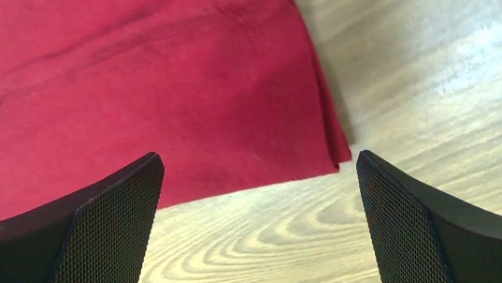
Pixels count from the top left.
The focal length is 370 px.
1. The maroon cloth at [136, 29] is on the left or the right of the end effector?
Left.
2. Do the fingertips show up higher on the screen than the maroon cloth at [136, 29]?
No.
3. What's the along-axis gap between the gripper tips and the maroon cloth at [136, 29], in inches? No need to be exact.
Approx. 3 inches.
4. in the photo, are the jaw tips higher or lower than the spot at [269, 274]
Higher.
